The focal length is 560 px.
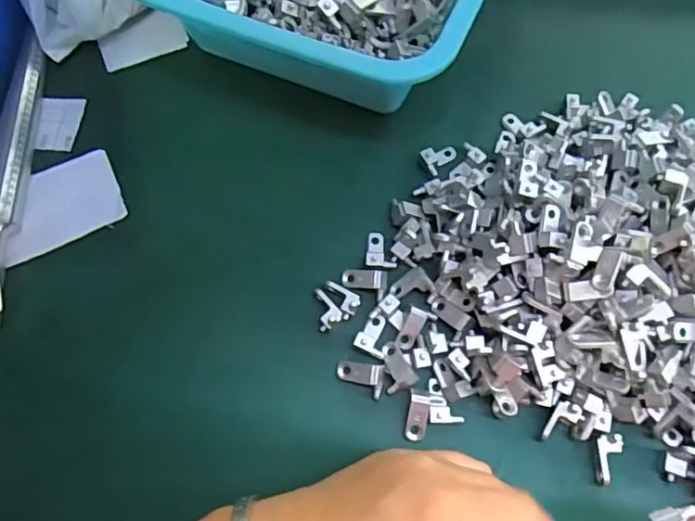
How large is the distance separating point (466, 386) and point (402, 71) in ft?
0.534

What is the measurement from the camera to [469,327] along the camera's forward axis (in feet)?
0.961

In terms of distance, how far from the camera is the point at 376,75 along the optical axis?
0.943 feet

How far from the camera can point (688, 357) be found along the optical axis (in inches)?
10.66

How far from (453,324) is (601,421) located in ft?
0.278

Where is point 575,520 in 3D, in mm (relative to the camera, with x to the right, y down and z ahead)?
(110, 126, 271)

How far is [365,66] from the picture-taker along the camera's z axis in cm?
28.9

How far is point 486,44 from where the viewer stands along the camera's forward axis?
37.6 centimetres

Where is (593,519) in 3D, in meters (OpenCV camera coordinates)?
(0.118, 0.125, 0.270)

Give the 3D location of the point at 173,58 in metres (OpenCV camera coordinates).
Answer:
(-0.112, -0.131, 0.364)

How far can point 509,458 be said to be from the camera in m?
0.280

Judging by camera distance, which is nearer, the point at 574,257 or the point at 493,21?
the point at 574,257

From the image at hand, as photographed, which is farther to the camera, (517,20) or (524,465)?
(517,20)

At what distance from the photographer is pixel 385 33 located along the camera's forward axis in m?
0.304

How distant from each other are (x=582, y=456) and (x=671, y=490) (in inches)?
1.68

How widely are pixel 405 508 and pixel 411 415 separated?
0.075m

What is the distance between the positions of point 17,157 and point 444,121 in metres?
0.251

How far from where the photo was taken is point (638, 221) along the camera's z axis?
298 mm

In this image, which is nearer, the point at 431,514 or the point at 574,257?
the point at 431,514

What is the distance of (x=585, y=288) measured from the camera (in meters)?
0.274

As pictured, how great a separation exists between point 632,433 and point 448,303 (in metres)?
0.112

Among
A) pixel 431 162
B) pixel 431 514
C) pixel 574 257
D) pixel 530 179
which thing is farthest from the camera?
pixel 431 162

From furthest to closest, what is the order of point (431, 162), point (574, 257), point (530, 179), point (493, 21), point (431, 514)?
point (493, 21) → point (431, 162) → point (530, 179) → point (574, 257) → point (431, 514)
